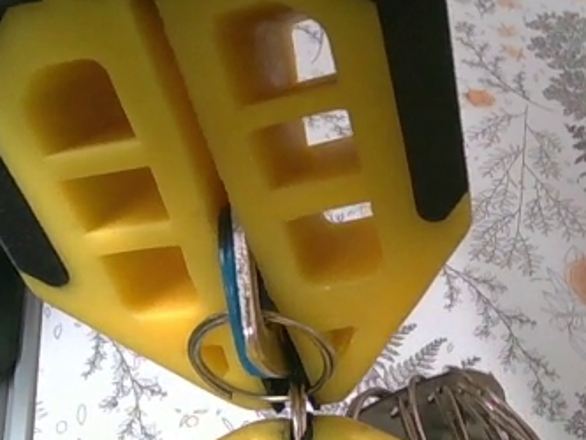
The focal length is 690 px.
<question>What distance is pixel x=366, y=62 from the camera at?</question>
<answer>Roughly 66 mm.</answer>
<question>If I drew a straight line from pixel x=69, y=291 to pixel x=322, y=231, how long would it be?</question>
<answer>~32 mm</answer>
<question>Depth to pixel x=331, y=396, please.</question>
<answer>It's roughly 94 mm from the lens.</answer>
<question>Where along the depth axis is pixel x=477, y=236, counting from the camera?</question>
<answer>Roughly 421 mm from the viewpoint.</answer>
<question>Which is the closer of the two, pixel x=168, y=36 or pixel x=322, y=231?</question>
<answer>That would be pixel x=168, y=36.</answer>
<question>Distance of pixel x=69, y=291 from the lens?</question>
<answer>85 mm.</answer>
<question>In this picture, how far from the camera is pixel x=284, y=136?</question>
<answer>About 76 mm.</answer>
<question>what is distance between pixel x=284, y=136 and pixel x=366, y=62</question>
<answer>Around 14 mm, point to point.</answer>
